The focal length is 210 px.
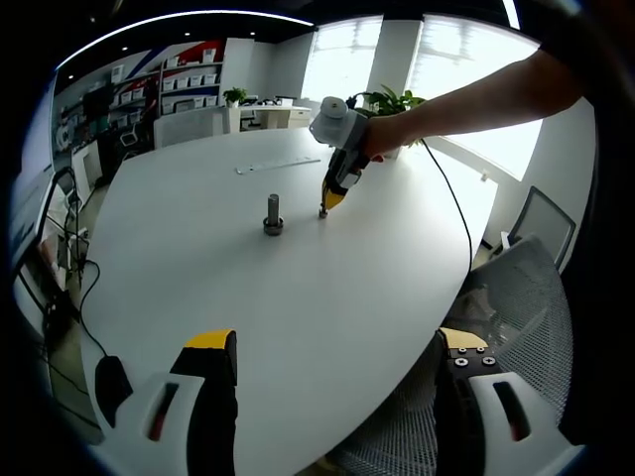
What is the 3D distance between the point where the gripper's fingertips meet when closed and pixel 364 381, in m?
0.12

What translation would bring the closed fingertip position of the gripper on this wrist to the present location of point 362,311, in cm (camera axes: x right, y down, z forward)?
(4.0, 3.3, 14.8)

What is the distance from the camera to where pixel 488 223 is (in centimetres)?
200.5

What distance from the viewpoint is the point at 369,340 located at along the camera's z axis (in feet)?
0.76

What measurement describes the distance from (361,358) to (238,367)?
13.6 cm

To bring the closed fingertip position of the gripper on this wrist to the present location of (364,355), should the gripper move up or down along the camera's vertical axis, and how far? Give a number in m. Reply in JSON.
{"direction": "down", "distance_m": 0.071}

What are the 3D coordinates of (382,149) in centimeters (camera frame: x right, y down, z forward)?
(8.5, -14.9, 30.7)

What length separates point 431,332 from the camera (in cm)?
24.8

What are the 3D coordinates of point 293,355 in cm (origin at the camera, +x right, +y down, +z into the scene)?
(-3.9, 12.3, 20.3)

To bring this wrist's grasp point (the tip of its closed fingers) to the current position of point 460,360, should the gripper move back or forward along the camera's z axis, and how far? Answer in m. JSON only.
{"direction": "back", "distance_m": 0.045}

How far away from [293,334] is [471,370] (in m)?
0.20

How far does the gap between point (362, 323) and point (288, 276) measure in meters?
0.12

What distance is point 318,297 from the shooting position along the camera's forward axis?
0.27 metres

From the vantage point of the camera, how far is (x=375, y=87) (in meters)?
2.44

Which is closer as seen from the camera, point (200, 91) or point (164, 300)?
point (164, 300)

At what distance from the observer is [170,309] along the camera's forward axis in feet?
0.67

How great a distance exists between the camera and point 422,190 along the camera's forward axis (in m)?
0.67

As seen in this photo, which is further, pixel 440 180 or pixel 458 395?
pixel 440 180

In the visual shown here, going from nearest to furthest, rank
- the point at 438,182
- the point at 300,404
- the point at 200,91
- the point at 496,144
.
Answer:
the point at 300,404, the point at 438,182, the point at 496,144, the point at 200,91

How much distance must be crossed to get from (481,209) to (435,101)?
0.65m

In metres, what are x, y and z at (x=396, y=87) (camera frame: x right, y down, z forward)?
(0.925, -2.143, 2.237)

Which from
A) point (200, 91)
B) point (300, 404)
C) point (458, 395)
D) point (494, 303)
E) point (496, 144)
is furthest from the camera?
point (200, 91)

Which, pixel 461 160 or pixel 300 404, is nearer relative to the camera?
pixel 300 404

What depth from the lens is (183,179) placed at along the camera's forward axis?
467mm

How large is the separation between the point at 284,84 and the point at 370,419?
528.8cm

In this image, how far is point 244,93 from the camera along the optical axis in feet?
7.45

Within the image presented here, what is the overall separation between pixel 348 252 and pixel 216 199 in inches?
12.13
